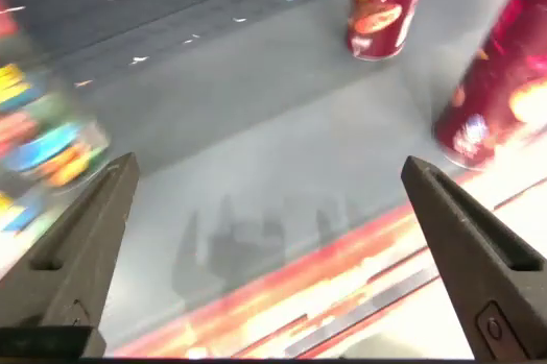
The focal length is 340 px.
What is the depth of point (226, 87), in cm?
39.3
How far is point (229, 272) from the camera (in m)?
0.276
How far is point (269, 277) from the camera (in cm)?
27.0
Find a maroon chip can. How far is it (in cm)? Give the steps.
Pixel: (383, 5)
Edges: (349, 24), (409, 24)
Apparent size = 409 − 349 = 60 px
True size ≈ 6.0 cm
Depth = focal length × true size ÷ apparent size = 340 × 6.0 ÷ 60 = 34.0 cm
